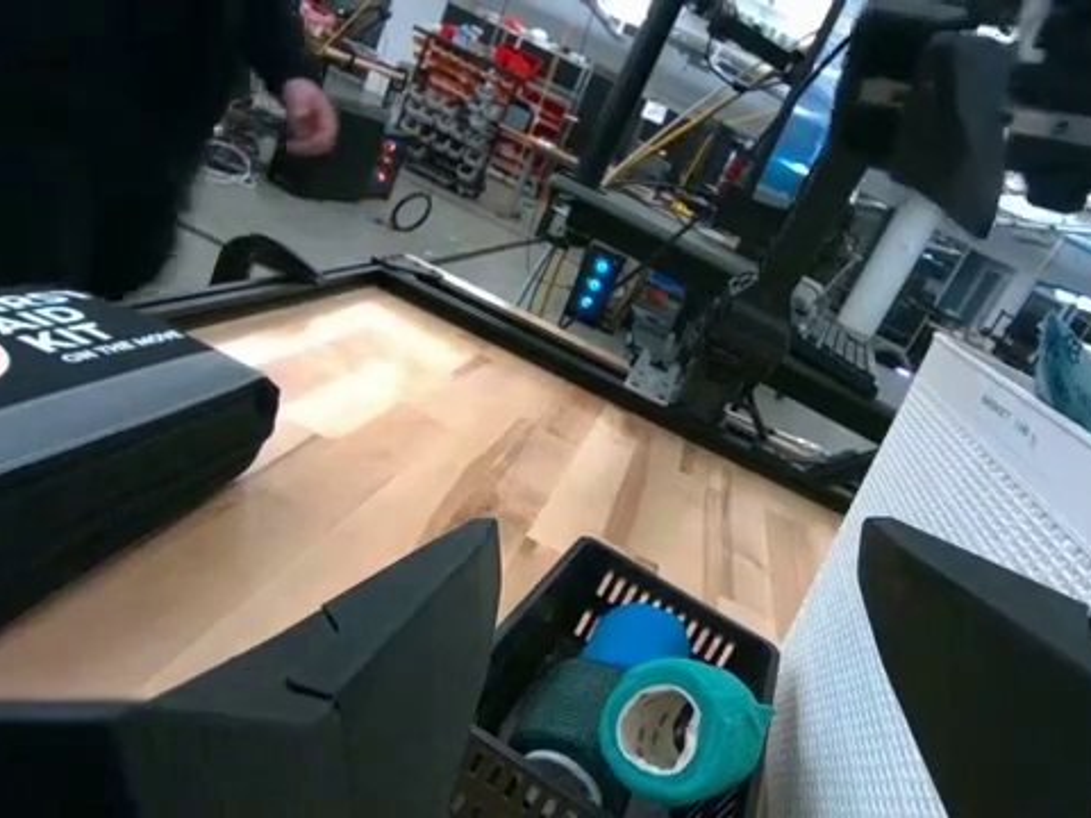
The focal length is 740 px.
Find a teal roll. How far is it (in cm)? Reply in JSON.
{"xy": [687, 723], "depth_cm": 26.2}
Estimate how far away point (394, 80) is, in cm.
494.1
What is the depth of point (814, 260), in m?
0.680
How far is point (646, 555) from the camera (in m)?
0.505
